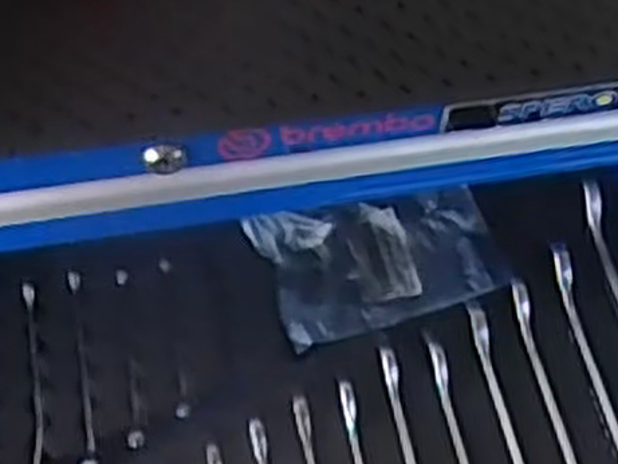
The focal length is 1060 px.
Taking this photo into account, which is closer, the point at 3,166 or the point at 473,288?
the point at 3,166

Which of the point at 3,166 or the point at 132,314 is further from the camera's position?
the point at 132,314

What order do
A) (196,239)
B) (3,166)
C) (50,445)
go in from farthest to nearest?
(196,239) > (50,445) > (3,166)

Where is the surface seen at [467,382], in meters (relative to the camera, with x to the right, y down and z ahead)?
(0.089, 0.085, 0.605)

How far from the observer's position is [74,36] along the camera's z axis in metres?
0.531

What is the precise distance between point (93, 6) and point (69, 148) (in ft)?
0.273

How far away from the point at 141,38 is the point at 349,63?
10.6cm

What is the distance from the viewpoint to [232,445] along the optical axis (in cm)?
58.0

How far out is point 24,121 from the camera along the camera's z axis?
50.6cm

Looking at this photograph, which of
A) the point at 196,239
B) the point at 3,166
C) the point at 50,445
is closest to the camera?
the point at 3,166

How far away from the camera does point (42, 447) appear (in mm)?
583

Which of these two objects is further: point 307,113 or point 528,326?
point 528,326

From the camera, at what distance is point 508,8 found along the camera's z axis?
21.94 inches

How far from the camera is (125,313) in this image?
63.1 cm

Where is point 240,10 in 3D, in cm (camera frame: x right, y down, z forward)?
(-3.6, -11.6, 54.9)

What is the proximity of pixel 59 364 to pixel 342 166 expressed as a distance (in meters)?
0.198

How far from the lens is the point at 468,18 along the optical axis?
55.2cm

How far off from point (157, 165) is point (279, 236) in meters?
0.142

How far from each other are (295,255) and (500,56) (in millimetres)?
181

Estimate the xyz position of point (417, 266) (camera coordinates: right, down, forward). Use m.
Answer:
(0.065, 0.020, 0.635)

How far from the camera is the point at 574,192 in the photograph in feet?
2.149

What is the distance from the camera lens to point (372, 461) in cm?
58.3

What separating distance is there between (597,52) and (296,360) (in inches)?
9.28
